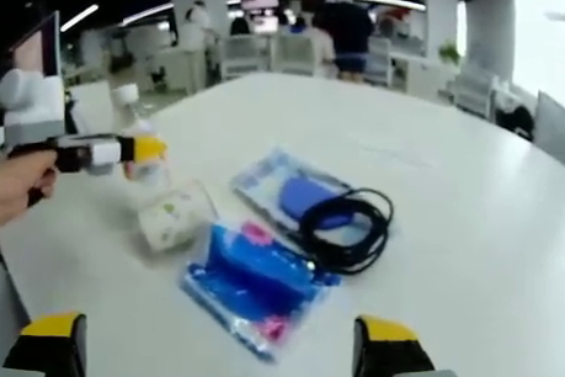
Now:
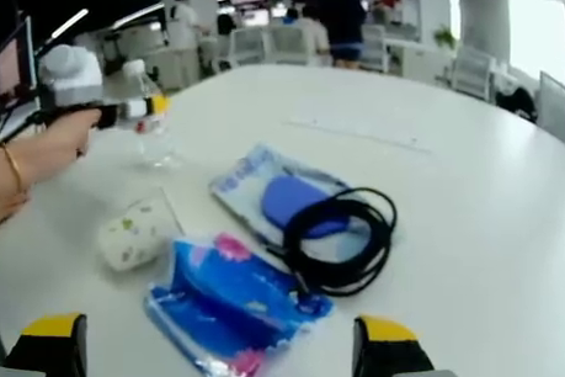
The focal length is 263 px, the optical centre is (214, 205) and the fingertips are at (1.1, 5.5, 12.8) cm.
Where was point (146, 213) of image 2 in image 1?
[186, 200]
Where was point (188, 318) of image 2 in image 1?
[221, 291]
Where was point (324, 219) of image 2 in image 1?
[333, 214]
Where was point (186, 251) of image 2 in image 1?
[221, 234]
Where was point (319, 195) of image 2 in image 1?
[328, 194]
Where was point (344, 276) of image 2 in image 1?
[349, 258]
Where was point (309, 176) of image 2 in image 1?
[319, 179]
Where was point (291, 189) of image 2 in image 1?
[304, 188]
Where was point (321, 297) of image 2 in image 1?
[332, 274]
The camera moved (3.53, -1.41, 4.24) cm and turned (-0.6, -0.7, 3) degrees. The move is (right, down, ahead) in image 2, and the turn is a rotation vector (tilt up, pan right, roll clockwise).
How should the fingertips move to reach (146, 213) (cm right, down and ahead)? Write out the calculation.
Same point in image 1: (186, 200)
Lens distortion: small
Corrected for the turn = (186, 200) rotated by (0.6, 0.7, -3) degrees = (189, 199)
Shift in x = 189 − 146 = 43 px
Pixels from centre = 189 − 214 = -25 px
Depth = (focal length × move right − pixels from centre × move ahead) ÷ shift = (263 × 3.53 − (-25) × 4.24) ÷ 43 = (928.39 − (-106)) ÷ 43 = 1034.39 ÷ 43 = 24.1 cm
Right of the camera = (x − centre x) × depth ÷ focal length = (146 − 214) × 24.1 ÷ 263 = -6.2 cm
Down from the camera = (y − centre y) × depth ÷ focal length = (213 − 205) × 24.1 ÷ 263 = 0.7 cm
Offset = (right, down, depth) − fingertips = (-6.2, 0.7, 24.1) − (1.1, 5.5, 12.8) = (-7.3, -4.8, 11.3) cm
If I closed now, would that point be between the fingertips? no
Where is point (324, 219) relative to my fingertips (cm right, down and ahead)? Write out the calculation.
Same point in image 1: (333, 214)
Lens distortion: too large to triangulate
Depth by eye ≈ 24.3 cm
Right of the camera ≈ 10.9 cm
Down from the camera ≈ 1.5 cm
Offset = (right, down, depth) − fingertips = (10.9, 1.5, 24.3) − (1.1, 5.5, 12.8) = (9.8, -4.0, 11.5) cm
If I closed now, would that point be between the fingertips? no
